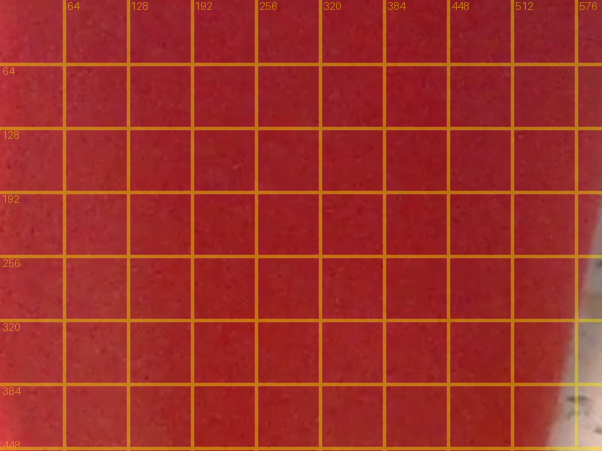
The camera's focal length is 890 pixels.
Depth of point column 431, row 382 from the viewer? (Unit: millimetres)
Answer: I'd say 74 mm.
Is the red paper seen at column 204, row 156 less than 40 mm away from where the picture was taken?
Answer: No.
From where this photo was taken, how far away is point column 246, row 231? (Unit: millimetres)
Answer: Around 75 mm.
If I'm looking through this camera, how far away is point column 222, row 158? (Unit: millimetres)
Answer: 73 mm, roughly.
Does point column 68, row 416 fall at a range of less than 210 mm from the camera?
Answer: Yes.
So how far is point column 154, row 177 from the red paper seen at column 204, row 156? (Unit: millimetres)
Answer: Looks like 5 mm.
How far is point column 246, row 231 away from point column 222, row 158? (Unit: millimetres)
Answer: I'd say 6 mm.
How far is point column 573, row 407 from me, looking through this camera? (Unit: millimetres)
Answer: Roughly 76 mm.
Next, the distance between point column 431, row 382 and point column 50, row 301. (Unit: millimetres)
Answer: approx 37 mm
